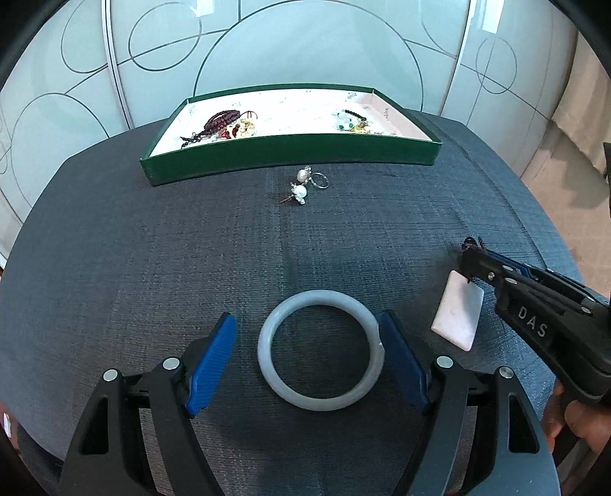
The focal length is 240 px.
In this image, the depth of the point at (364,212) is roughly 7.5 in.
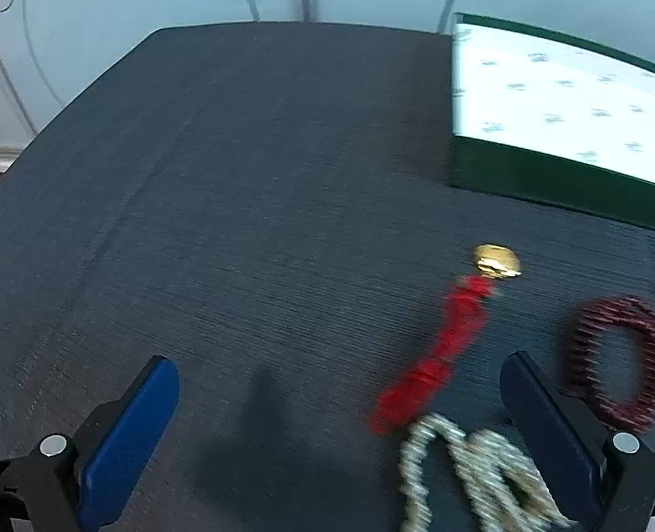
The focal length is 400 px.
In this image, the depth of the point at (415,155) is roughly 9.0 in.
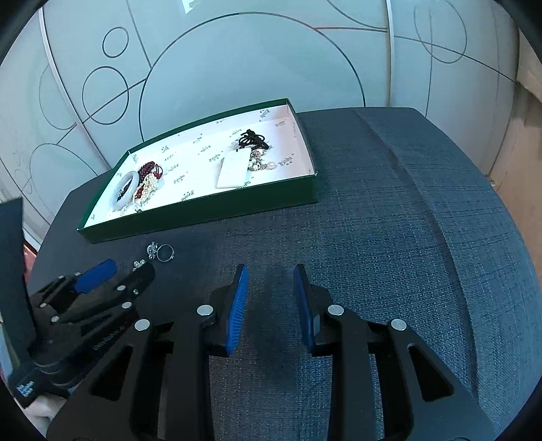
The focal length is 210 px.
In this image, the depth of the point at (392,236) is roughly 6.1 in.
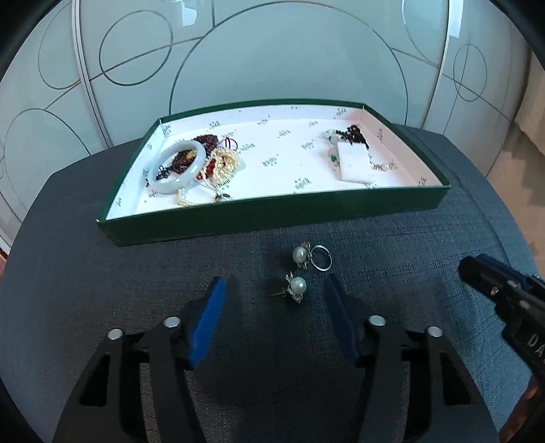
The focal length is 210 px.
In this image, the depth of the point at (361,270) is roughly 5.5 in.
